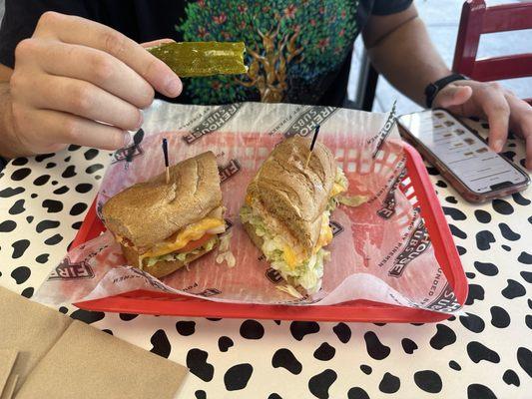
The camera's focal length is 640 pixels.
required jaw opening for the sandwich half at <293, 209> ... 7.1cm.
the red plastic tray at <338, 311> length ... 26.5cm.
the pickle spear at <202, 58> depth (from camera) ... 45.4cm.
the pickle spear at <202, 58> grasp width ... 2.3cm.
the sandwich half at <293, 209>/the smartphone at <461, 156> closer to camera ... The sandwich half.
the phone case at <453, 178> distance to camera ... 54.6cm.
